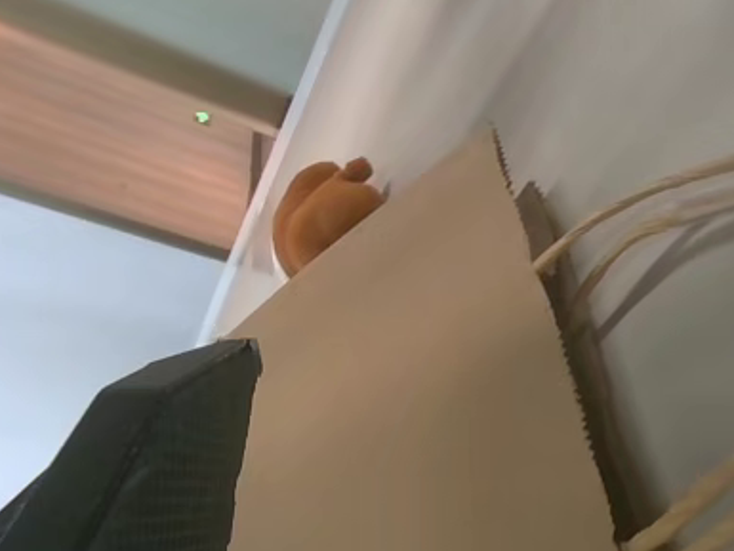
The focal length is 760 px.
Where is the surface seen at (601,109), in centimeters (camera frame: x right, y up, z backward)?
(6.3, 4.4, -19.7)

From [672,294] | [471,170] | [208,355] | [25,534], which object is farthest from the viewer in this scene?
[471,170]

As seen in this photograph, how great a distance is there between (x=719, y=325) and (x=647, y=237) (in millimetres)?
33

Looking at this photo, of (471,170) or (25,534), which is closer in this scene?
(25,534)

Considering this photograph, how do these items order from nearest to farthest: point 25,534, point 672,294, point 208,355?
point 25,534 < point 208,355 < point 672,294

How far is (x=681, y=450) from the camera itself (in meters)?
0.125

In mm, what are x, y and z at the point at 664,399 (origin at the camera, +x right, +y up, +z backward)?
(56, -23, -135)

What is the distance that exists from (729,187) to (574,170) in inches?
2.49

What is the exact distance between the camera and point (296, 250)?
0.377 m

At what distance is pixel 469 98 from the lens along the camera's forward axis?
300mm

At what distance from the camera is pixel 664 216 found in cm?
15.4

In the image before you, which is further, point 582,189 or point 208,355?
point 582,189

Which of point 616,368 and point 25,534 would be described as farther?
point 616,368

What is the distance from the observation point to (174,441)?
0.074m

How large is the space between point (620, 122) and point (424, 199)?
74 millimetres

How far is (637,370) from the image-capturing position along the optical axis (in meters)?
0.146

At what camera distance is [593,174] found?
188mm

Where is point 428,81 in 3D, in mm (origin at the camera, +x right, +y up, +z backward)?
(30, 93, -363)

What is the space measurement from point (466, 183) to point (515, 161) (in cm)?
2.4

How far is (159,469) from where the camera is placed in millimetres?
71

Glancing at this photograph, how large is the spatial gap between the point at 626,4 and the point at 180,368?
171 millimetres

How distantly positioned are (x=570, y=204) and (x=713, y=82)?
51 millimetres

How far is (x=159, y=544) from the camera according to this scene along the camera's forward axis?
70mm
